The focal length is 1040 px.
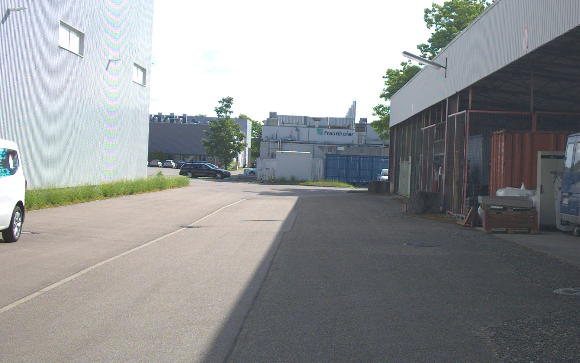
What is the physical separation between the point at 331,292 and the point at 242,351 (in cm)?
410

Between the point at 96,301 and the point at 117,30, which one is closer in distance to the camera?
the point at 96,301

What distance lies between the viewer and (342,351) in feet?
28.1

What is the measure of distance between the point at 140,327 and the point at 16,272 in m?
4.60

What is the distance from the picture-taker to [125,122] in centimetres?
5150

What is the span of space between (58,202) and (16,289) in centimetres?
1802

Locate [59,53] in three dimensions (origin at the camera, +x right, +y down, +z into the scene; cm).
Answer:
(-846, -457, 3836)

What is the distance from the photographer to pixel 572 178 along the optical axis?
72.7ft

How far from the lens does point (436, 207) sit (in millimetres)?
34100

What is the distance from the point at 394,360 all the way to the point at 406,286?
5.13 m

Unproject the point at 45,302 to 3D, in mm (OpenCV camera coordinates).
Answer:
(-2654, 1356, 11327)

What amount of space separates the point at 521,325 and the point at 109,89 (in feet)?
128

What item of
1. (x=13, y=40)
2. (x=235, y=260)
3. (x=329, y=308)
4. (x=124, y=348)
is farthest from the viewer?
(x=13, y=40)

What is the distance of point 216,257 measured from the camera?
1698cm

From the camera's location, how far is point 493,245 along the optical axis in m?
20.5

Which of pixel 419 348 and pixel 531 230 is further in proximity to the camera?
pixel 531 230

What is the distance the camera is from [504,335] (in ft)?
31.6

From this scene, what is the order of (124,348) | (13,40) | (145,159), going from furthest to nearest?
1. (145,159)
2. (13,40)
3. (124,348)

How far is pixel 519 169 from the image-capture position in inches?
1105

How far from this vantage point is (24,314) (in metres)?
10.6

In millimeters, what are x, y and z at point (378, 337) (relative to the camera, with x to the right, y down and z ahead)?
(821, 1443, 9412)

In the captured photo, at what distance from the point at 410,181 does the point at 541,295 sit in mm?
42542

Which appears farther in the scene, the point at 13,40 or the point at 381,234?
the point at 13,40
